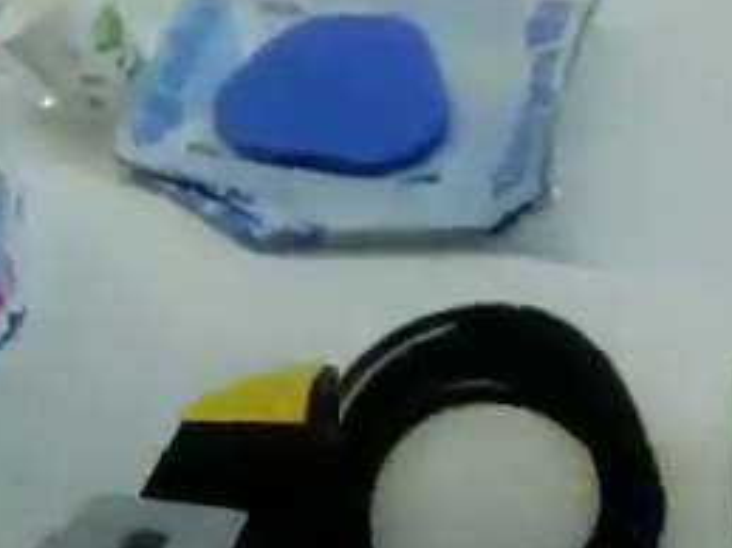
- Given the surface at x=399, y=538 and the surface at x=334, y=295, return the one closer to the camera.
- the surface at x=399, y=538
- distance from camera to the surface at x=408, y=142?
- ~21.0 centimetres
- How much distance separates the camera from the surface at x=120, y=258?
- ~26.3 centimetres
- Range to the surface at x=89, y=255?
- ~27.4 centimetres
